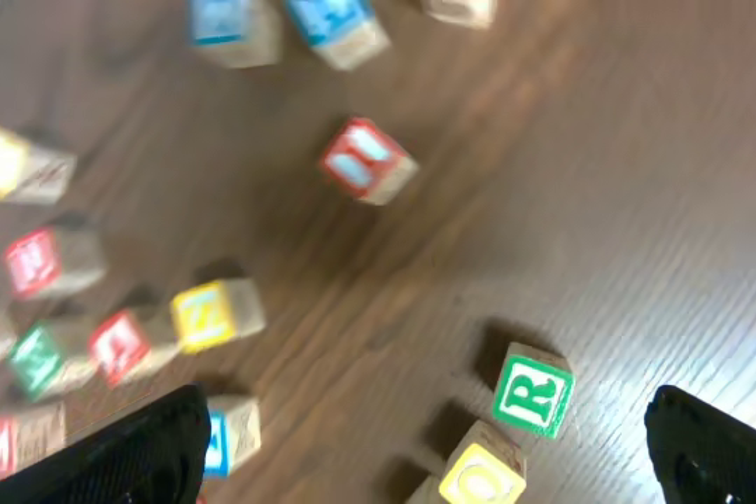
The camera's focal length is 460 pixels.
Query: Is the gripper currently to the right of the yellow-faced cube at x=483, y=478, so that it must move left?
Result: No.
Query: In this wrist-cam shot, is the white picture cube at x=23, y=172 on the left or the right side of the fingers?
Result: left
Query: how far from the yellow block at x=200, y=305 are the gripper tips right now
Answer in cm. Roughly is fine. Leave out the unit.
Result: 18
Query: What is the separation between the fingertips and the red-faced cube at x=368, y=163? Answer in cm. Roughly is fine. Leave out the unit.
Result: 15
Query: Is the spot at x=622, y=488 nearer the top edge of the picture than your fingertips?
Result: No.
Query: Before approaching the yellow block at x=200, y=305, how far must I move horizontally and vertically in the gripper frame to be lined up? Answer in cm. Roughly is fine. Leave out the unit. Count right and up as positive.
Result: [-11, -5]
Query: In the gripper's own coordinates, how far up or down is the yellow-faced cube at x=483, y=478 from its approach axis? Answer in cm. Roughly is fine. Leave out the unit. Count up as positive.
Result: -11
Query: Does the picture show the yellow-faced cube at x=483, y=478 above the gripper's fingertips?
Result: No.
